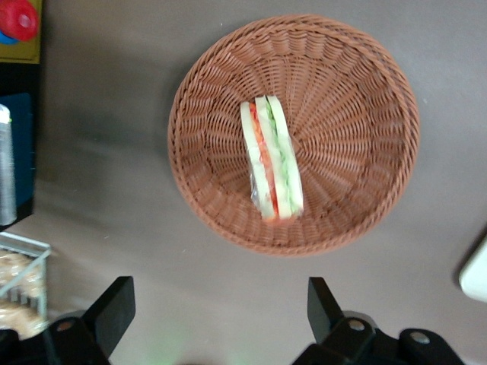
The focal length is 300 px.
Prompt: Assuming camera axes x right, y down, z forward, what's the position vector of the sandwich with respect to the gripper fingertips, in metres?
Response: [0.040, -0.083, 0.160]

